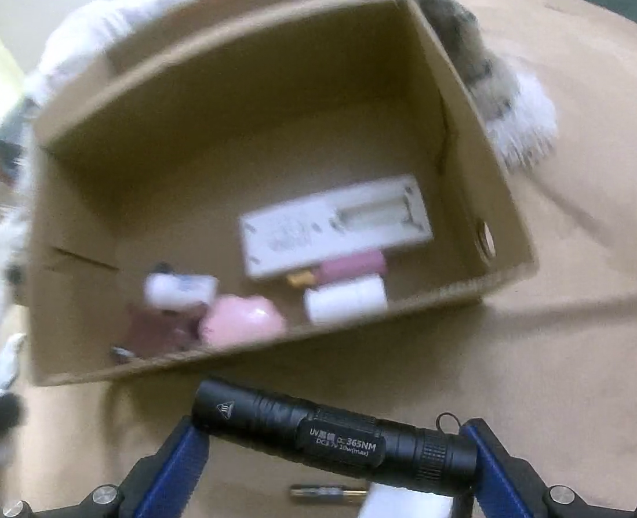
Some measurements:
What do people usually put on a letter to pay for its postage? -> A stamp
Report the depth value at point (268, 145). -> 29.8 cm
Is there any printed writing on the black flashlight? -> Yes, there is white printed text on its side.
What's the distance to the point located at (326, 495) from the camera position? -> 16.9 cm
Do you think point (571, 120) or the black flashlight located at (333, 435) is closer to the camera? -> The black flashlight located at (333, 435)
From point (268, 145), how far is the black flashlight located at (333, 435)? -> 25.9 cm
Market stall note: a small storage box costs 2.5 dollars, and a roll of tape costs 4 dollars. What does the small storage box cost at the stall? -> The small storage box costs 2.5 dollars.
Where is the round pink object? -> The round pink object is inside the open cardboard box.
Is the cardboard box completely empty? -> No, there are several small items inside it.
